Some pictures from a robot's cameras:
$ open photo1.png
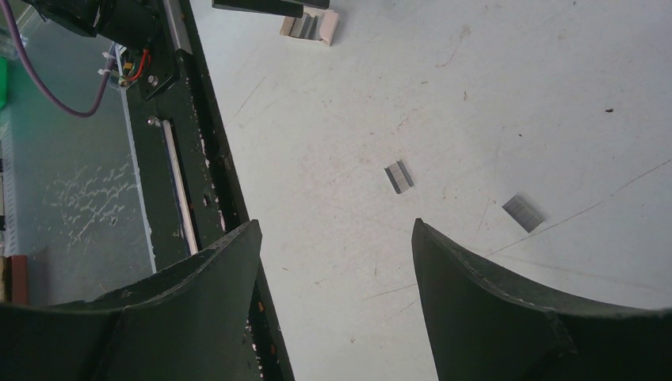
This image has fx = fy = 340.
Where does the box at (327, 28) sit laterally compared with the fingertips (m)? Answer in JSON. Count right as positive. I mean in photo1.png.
{"right_m": -0.010}

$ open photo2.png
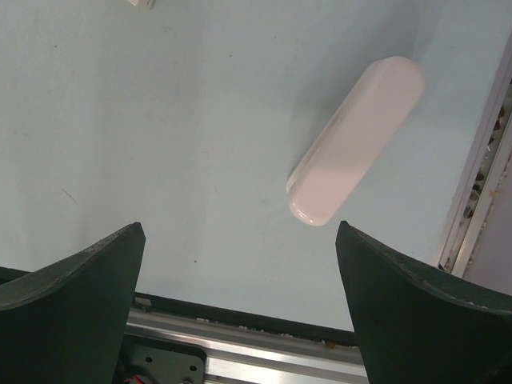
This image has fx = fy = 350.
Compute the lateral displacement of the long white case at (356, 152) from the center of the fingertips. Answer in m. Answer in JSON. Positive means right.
{"right_m": 0.065}

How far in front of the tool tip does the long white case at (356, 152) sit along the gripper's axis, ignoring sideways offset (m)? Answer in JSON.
{"estimate_m": 0.056}

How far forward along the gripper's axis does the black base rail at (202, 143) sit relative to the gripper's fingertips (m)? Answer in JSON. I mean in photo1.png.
{"estimate_m": 0.224}

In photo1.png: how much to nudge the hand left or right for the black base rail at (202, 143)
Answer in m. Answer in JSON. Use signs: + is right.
{"right_m": -0.163}

